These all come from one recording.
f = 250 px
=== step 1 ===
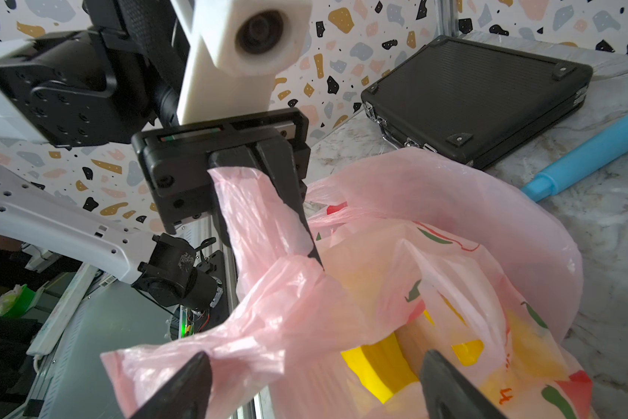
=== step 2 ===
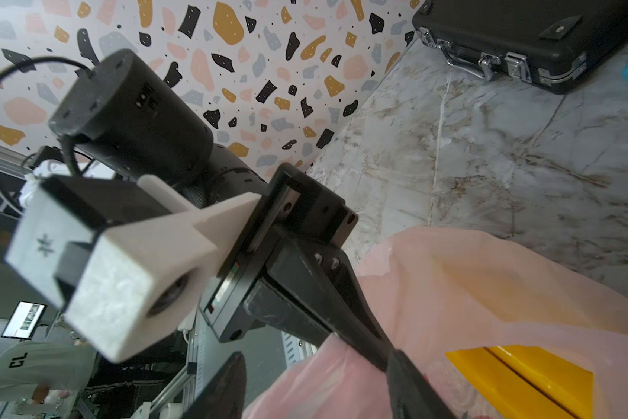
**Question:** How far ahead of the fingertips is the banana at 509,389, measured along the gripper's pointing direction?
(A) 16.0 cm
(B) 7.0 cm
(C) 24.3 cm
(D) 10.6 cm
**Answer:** B

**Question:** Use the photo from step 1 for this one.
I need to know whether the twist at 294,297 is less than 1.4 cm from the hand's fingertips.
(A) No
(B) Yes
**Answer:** A

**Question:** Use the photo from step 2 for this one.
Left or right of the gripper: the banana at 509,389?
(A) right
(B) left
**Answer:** A

